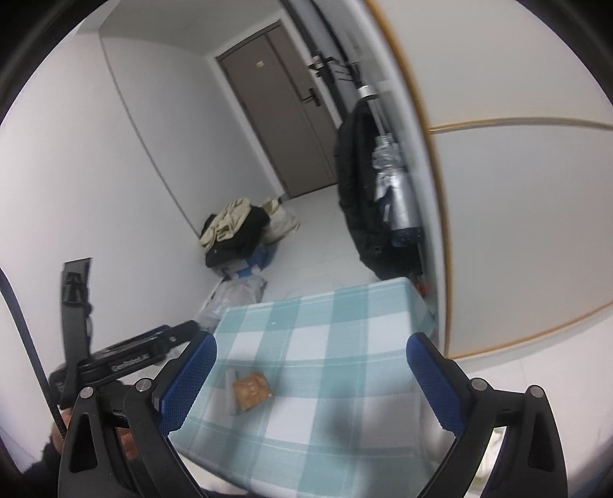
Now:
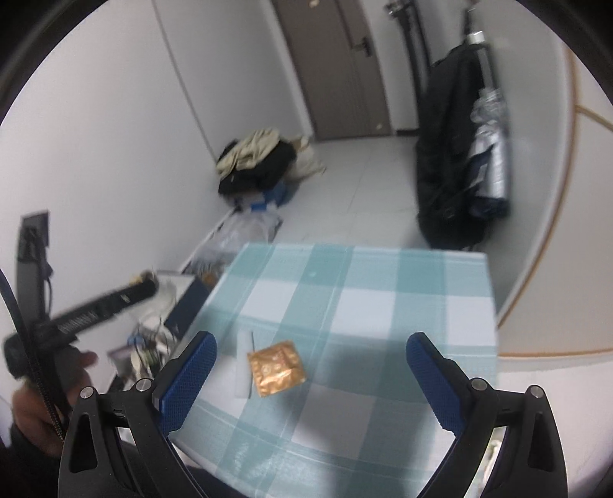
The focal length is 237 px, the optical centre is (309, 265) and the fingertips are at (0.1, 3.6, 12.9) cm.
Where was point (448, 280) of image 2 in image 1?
[369, 306]
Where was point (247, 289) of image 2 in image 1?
[231, 341]
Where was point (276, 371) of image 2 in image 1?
[252, 392]
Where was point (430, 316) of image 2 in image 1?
[355, 336]
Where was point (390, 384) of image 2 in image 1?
[326, 388]
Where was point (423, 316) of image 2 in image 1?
[351, 337]
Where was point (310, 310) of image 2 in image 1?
[272, 348]
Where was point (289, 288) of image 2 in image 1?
[258, 335]
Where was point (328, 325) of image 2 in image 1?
[284, 356]
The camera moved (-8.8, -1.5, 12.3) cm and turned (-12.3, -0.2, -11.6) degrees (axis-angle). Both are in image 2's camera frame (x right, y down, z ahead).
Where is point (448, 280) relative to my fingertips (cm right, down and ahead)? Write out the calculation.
In image 1: (369, 306)
Lens distortion: too large to triangulate
Estimated depth ≈ 27.8 cm
Right of the camera ≈ 18.5 cm
Down from the camera ≈ 2.1 cm
From the fingertips = (right, down, depth) - fingertips = (18.5, 2.1, 27.8) - (0.1, 3.6, 12.9) = (18.4, -1.5, 14.9) cm
Is that point where the fingertips would close? no
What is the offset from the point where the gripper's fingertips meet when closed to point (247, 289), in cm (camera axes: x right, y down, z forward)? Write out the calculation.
In image 1: (231, 341)
Lens distortion: too large to triangulate
Estimated depth ≈ 37.2 cm
Right of the camera ≈ -10.0 cm
Down from the camera ≈ 3.9 cm
From the fingertips = (right, down, depth) - fingertips = (-10.0, 3.9, 37.2) - (0.1, 3.6, 12.9) = (-10.1, 0.3, 24.3) cm
Is that point where the fingertips would close? no
